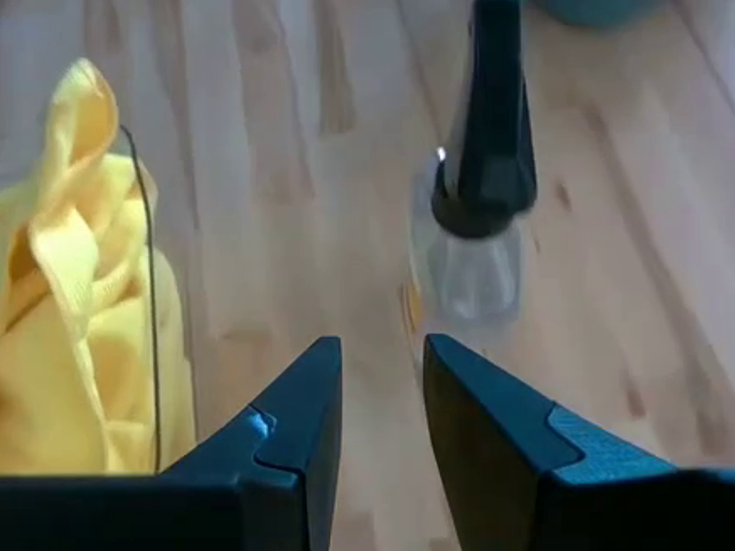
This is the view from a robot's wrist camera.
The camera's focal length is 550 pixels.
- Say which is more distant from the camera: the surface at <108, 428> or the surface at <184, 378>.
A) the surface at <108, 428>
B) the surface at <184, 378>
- B
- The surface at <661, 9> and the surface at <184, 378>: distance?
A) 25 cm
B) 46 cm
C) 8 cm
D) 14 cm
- B
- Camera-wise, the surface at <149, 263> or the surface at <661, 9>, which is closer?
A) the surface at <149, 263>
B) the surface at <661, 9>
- A
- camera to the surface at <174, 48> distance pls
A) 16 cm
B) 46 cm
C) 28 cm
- B
